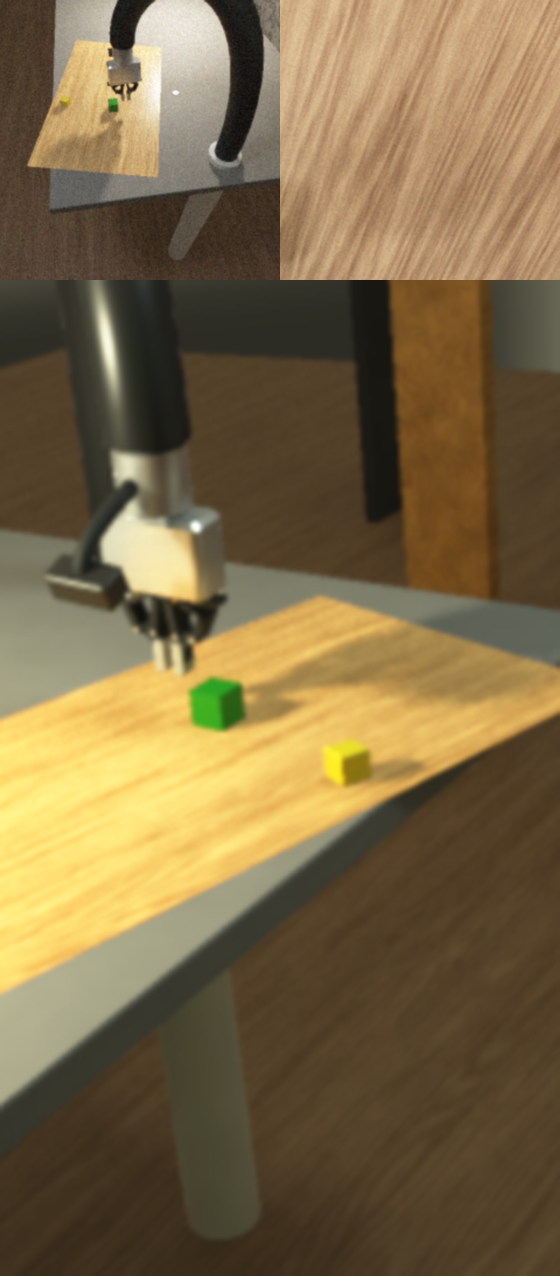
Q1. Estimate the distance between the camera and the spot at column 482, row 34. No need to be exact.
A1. 14 centimetres

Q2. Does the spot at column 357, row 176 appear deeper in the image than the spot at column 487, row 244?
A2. Nope

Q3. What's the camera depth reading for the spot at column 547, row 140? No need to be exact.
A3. 16 centimetres

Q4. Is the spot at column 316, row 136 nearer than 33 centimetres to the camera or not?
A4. Yep

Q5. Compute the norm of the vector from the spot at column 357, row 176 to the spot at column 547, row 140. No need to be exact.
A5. 7 centimetres

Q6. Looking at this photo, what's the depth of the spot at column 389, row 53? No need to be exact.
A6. 13 centimetres

